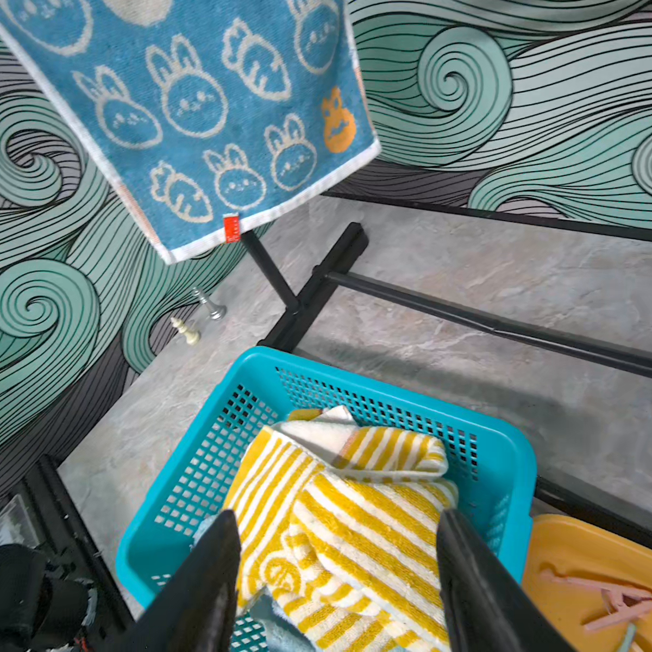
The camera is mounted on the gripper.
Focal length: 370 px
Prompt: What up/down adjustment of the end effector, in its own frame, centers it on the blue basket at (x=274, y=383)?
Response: Down by 20.1 cm.

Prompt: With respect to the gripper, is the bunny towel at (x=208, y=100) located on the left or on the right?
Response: Left.

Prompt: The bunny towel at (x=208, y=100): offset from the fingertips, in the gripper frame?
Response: Left by 10.5 cm, then up by 10.6 cm, then forward by 28.3 cm.

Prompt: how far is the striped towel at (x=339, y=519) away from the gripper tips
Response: 20.4 cm.

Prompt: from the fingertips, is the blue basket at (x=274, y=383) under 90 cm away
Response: Yep.

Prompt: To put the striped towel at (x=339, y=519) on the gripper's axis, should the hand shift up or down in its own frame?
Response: Down.

